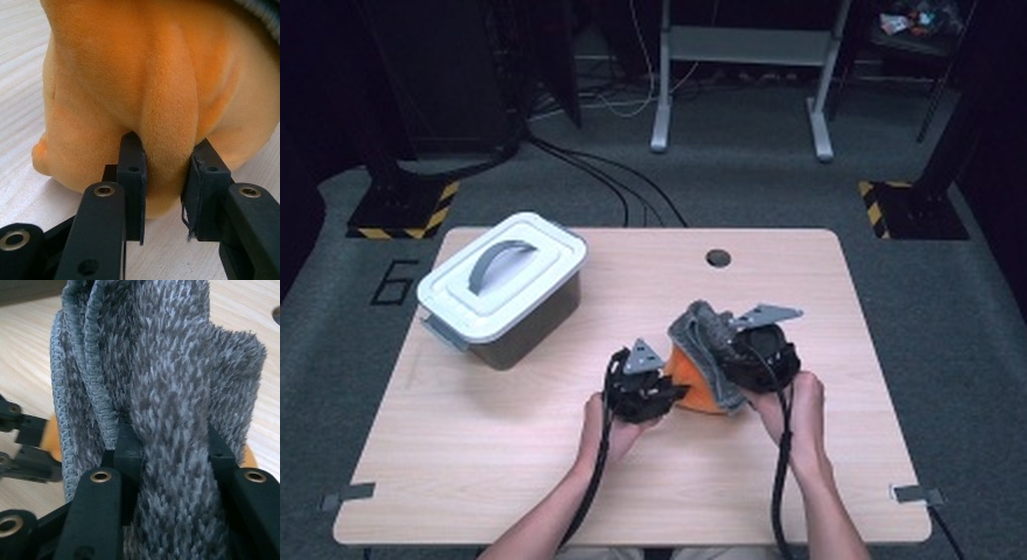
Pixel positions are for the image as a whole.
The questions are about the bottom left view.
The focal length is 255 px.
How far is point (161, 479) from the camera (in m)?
0.075
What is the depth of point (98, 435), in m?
0.104
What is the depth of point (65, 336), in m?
0.104
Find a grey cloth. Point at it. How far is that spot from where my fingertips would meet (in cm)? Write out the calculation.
Where the fingertips would meet: pixel (161, 434), depth: about 11.2 cm
Grey cloth: pixel (169, 397), depth: about 7.9 cm
Forward = object depth - fingertip depth = 7.9 - 11.2 = -3.3 cm
Right of the fingertips: about 0.0 cm
Down from the fingertips: about -1.4 cm
Total distance = sqrt(forward^2 + right^2 + down^2) = sqrt((-3.3)^2 + 0.0^2 + (-1.4)^2) = 3.6 cm
